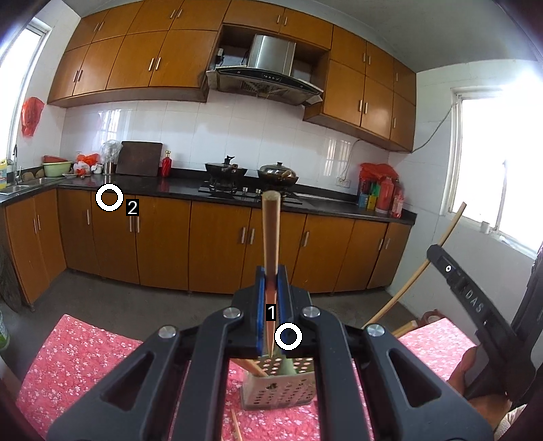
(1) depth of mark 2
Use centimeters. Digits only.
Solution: 103.7
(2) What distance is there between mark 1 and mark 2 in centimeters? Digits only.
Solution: 143.5
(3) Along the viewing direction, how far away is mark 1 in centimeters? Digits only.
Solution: 6.5
